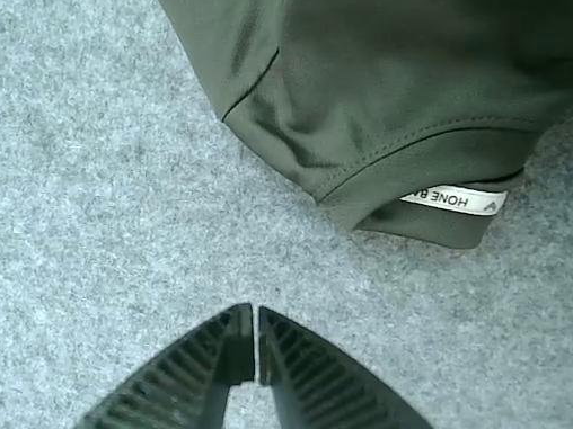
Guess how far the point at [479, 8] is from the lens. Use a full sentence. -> The distance between the camera and the point at [479, 8] comes out to 16.7 cm.
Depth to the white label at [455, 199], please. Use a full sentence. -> Measured from the camera, the white label at [455, 199] is 19.4 cm away.
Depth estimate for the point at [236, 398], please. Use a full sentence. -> The distance from the camera to the point at [236, 398] is 25.5 cm.
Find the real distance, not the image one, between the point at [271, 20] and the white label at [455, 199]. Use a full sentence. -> The real-world distance between the point at [271, 20] and the white label at [455, 199] is approximately 10.3 cm.
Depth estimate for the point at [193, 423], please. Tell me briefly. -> The point at [193, 423] is at a depth of 8.7 cm.
